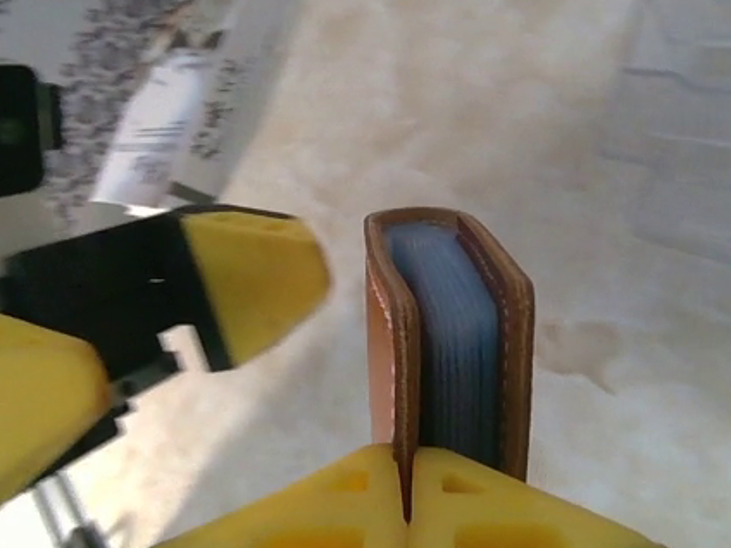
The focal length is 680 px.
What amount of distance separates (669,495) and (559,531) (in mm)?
208

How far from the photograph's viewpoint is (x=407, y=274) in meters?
0.108

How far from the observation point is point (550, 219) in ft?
1.049

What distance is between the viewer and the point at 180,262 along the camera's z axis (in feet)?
0.827

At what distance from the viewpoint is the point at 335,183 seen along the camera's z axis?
18.00 inches

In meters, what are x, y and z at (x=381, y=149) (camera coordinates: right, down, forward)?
(0.011, -0.080, 0.431)

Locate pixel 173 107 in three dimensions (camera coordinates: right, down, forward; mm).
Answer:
(-170, -148, 600)

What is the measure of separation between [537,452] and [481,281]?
211 mm

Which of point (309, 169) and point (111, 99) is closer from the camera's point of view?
point (309, 169)

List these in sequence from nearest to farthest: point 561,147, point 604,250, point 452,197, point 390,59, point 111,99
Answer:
1. point 604,250
2. point 561,147
3. point 452,197
4. point 390,59
5. point 111,99

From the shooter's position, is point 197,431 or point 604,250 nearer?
point 604,250

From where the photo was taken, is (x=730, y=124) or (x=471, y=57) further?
(x=471, y=57)

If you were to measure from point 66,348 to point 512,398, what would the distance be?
98 mm

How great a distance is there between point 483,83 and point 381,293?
31.0 cm

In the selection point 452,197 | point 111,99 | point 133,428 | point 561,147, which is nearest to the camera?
point 561,147

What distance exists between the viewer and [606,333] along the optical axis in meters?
0.283

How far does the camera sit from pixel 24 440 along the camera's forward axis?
0.478ft

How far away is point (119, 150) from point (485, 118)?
42.3cm

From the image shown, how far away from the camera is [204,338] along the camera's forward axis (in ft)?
0.841

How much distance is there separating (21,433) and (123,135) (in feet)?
1.883

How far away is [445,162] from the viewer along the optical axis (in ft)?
1.260

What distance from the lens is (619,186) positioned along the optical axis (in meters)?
0.296

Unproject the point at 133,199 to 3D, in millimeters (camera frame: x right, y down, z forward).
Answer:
(-203, -66, 601)
